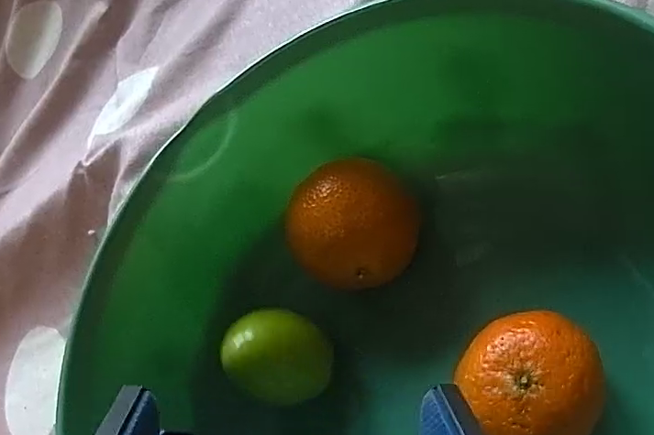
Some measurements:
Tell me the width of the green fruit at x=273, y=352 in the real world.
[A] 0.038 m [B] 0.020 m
A
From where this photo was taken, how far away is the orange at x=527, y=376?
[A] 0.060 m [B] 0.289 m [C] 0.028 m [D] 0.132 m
D
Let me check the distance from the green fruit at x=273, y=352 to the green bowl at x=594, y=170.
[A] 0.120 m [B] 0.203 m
A
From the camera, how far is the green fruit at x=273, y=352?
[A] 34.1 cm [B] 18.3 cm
B
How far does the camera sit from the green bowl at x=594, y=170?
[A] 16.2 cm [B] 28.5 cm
A
